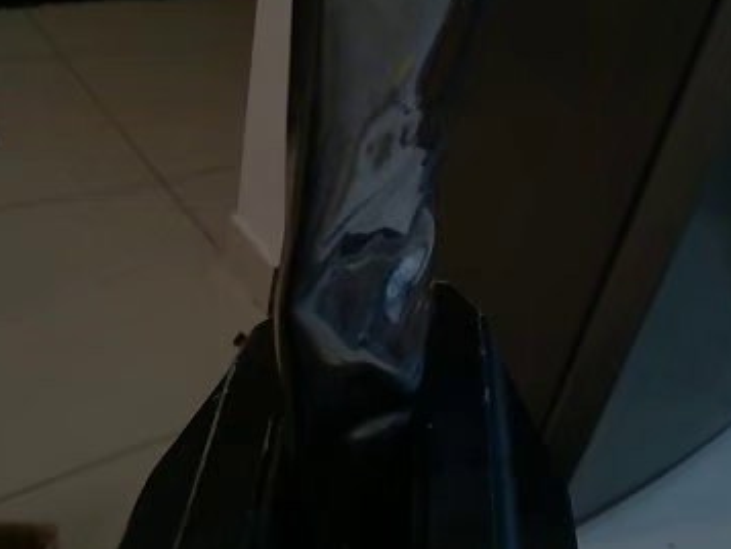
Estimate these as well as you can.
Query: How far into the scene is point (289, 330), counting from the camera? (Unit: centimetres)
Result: 6.8
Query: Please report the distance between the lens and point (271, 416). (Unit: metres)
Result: 0.076
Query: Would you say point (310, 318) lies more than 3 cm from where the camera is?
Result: yep
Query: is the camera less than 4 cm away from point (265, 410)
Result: nope
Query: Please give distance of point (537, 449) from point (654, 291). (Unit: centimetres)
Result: 67.4
